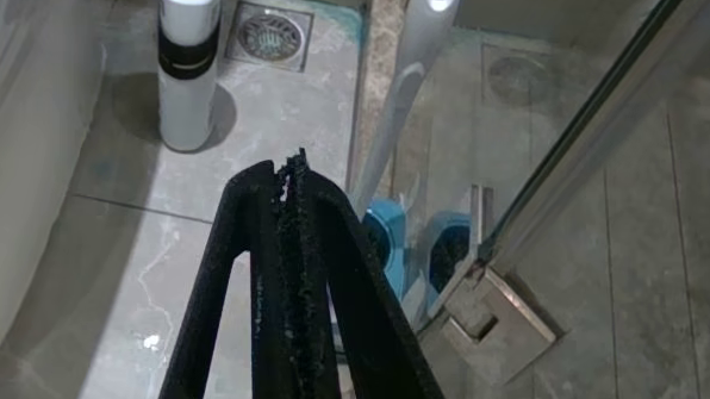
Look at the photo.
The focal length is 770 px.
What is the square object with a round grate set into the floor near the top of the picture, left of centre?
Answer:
A floor drain
How much distance separates the camera from the spot at 87,174? Report lengths in meters.
Answer:
0.809m
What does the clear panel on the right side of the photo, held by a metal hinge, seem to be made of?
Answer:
Glass
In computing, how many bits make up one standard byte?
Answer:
Eight
Taking depth into account, what's the distance between the spot at pixel 187,39 and the spot at 87,174? Report lengths in meters.
Answer:
0.207m
Estimate the camera's range to the spot at pixel 187,39. Report lengths in meters.
Answer:
0.713m
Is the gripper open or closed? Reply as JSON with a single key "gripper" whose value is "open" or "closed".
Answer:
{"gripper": "closed"}
